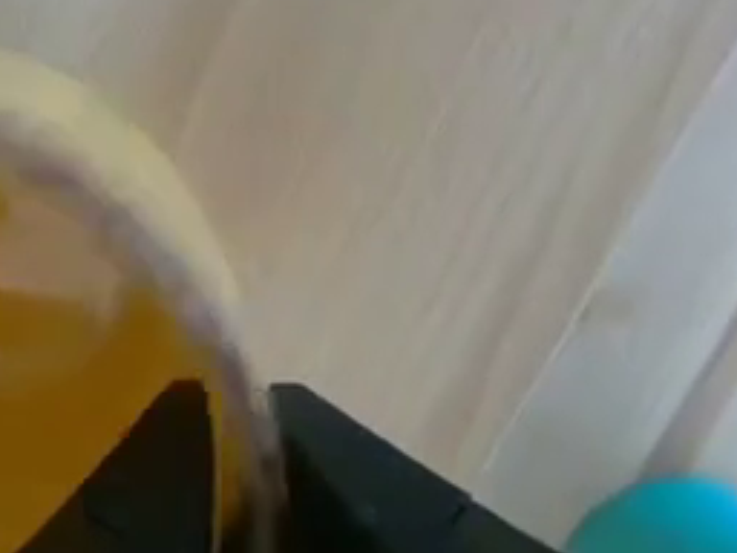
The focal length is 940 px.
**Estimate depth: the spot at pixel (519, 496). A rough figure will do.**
It's 269 millimeters away.

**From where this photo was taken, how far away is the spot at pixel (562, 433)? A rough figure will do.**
Approximately 266 millimeters.

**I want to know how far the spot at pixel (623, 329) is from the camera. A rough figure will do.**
Roughly 260 millimeters.

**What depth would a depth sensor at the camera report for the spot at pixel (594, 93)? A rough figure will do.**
Around 223 millimeters.

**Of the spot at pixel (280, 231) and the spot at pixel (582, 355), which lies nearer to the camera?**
The spot at pixel (280, 231), by the look of it.

